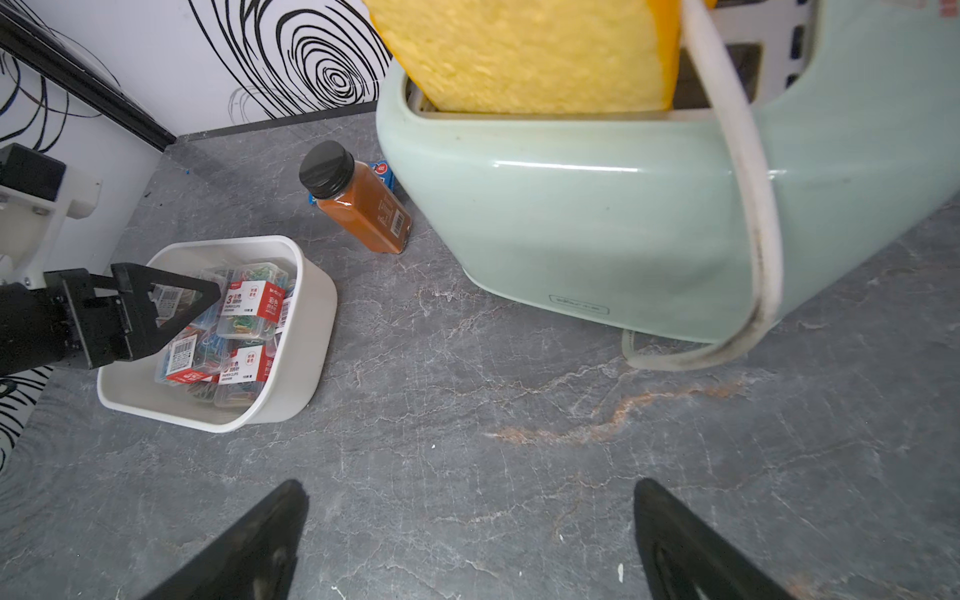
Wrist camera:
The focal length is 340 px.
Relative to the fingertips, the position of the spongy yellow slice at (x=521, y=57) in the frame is higher.
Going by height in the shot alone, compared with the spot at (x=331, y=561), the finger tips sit higher.
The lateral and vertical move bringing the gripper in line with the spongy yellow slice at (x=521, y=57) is 16 mm to the right and 106 mm up.
